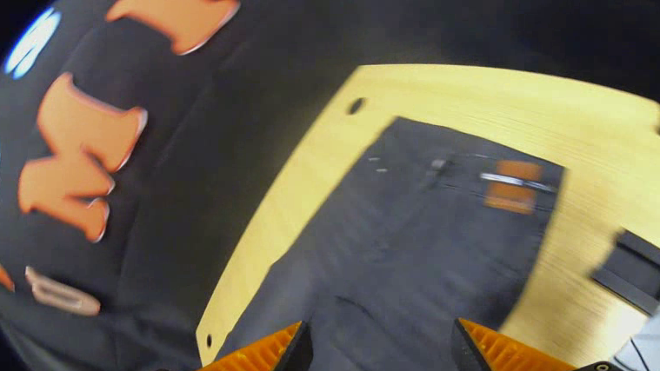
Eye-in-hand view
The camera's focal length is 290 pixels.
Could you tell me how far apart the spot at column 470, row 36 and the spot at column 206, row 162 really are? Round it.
73 cm
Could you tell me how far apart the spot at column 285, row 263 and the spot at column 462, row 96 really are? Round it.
45 cm
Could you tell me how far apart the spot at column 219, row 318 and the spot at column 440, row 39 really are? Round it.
102 cm
